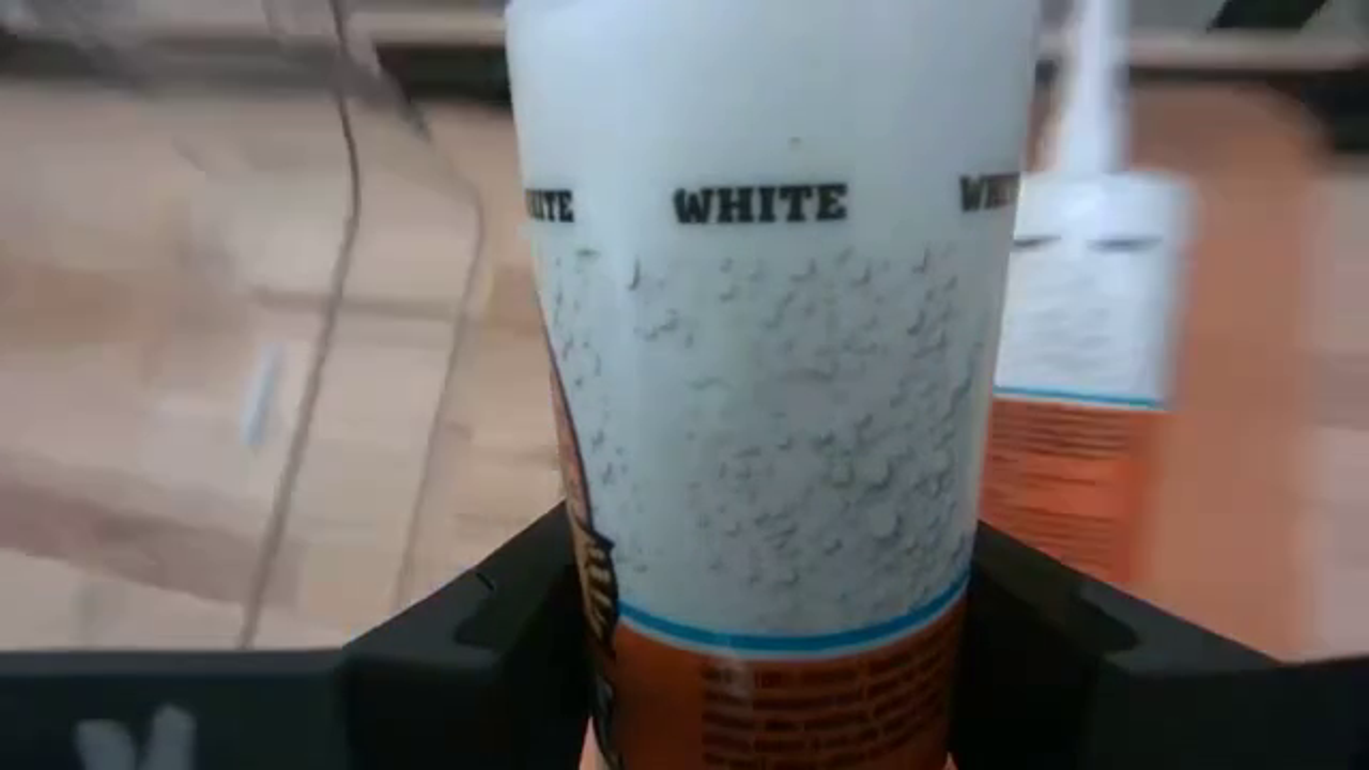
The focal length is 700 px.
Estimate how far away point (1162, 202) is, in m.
0.153
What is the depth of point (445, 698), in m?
0.048
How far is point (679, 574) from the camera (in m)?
0.065
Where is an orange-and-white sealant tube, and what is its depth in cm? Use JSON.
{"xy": [783, 321], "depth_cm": 5.7}
